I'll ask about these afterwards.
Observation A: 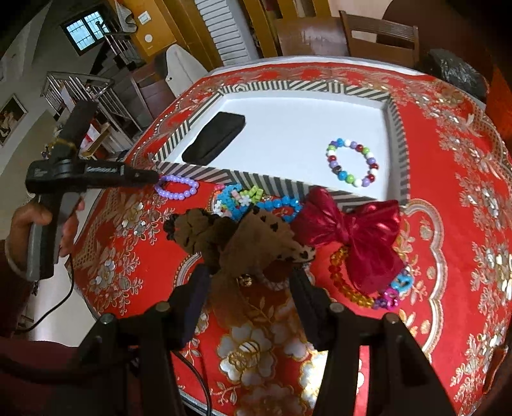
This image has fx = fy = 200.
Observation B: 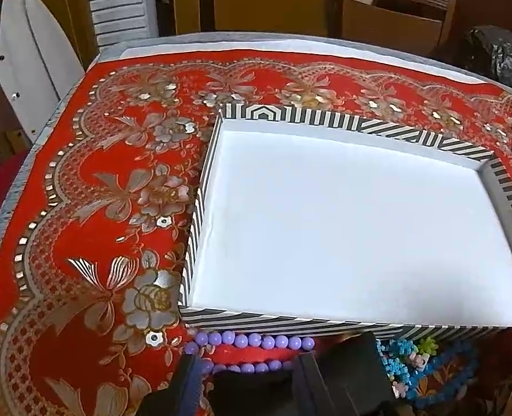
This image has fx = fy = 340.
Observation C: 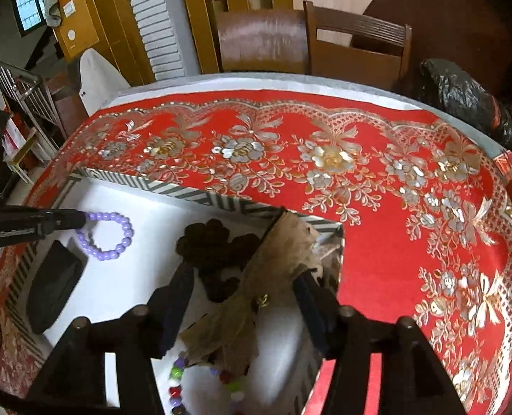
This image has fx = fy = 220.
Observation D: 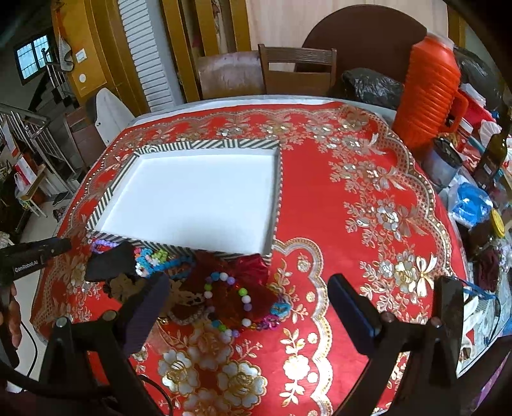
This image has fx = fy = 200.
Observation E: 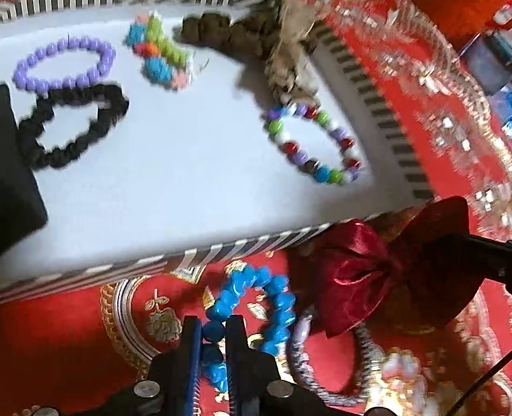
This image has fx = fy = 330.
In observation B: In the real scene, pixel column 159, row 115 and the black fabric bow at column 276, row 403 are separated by 33.9 centimeters, point to point.
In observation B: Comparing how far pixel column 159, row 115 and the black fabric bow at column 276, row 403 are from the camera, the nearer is the black fabric bow at column 276, row 403.
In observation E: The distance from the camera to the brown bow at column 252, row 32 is 24.9 centimeters.
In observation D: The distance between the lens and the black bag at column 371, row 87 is 55.6 centimeters.
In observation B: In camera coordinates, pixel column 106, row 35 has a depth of 97.2 centimeters.
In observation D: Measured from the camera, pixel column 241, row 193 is 31.5 centimeters away.
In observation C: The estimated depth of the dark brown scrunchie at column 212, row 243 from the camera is 16.5 centimeters.
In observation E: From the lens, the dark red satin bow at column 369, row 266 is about 16.7 centimeters away.
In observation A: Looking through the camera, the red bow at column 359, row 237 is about 14.2 centimeters away.
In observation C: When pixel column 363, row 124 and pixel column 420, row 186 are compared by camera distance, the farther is pixel column 363, row 124.
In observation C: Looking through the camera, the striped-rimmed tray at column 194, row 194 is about 18.1 centimeters away.
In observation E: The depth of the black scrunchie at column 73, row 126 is 17.2 centimeters.
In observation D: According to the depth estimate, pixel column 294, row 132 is 41.3 centimeters from the camera.
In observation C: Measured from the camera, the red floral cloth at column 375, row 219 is 19.0 centimeters away.
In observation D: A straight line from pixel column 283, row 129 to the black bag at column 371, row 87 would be 56.7 centimeters long.
